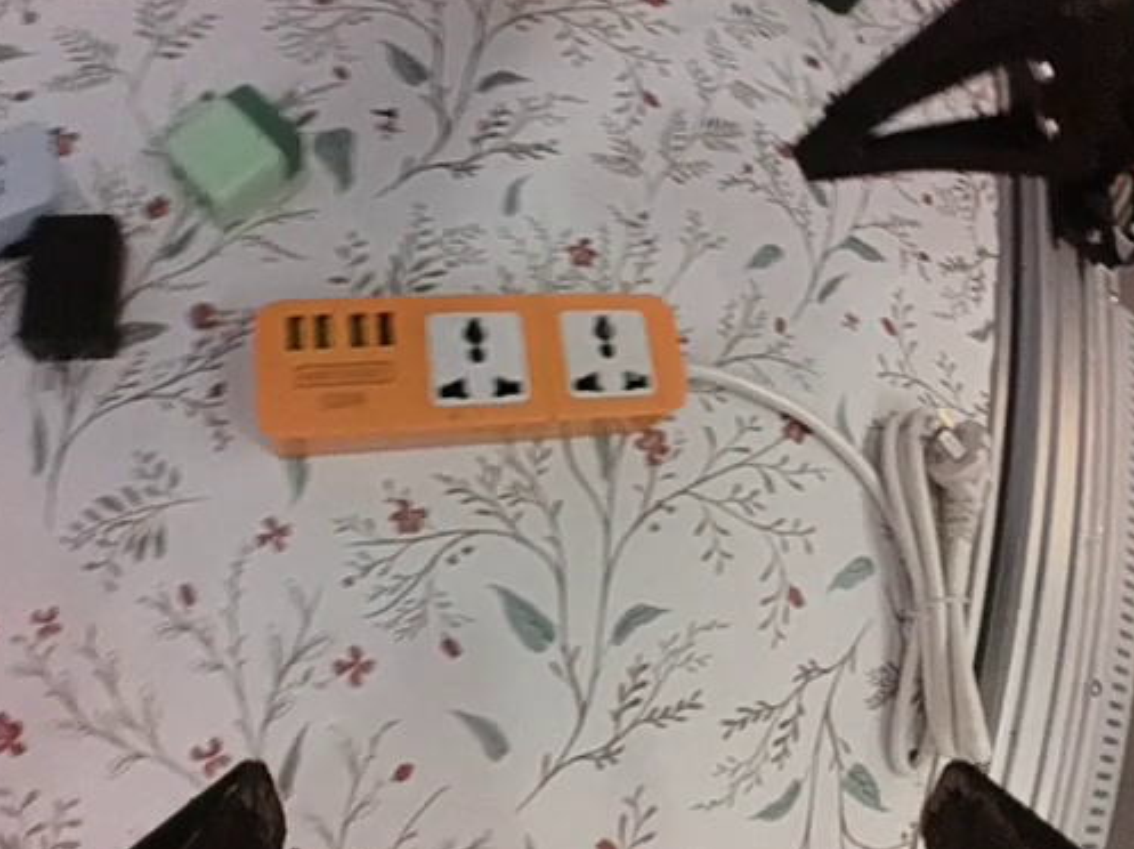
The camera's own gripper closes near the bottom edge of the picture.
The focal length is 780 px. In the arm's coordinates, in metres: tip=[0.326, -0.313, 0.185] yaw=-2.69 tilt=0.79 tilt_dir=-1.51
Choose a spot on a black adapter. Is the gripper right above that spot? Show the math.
Black adapter: at (76, 249)
Going straight down, the gripper lands at: (417, 698)
Error right in the image ~ -0.142 m
Error up in the image ~ 0.145 m
Image right, in the arm's axes = (cos(yaw), sin(yaw)) = (cos(-2.69), sin(-2.69)) = (-0.900, -0.436)
Image up, in the arm's axes = (-sin(yaw), cos(yaw)) = (0.436, -0.900)
Move = error right * image right + error up * image up = -0.142 * (-0.900, -0.436) + 0.145 * (0.436, -0.900) = (0.191, -0.069) m
New position = tip + move = (0.326, -0.313) + (0.191, -0.069) = (0.517, -0.382) m
Distance to move = sqrt(0.191**2 + (-0.069)**2) = 0.203 m
Lined up (within 0.02 m)? 0.203 >= 0.02, so no
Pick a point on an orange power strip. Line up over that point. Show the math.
Orange power strip: at (361, 370)
Going straight down, the gripper lands at: (417, 698)
Error right in the image ~ -0.028 m
Error up in the image ~ 0.109 m
Image right, in the arm's axes = (cos(yaw), sin(yaw)) = (cos(-2.69), sin(-2.69)) = (-0.900, -0.436)
Image up, in the arm's axes = (-sin(yaw), cos(yaw)) = (0.436, -0.900)
Move = error right * image right + error up * image up = -0.028 * (-0.900, -0.436) + 0.109 * (0.436, -0.900) = (0.073, -0.086) m
New position = tip + move = (0.326, -0.313) + (0.073, -0.086) = (0.399, -0.399) m
Distance to move = sqrt(0.073**2 + (-0.086)**2) = 0.113 m
Lined up to begin with (within 0.02 m)? 0.113 >= 0.02, so no
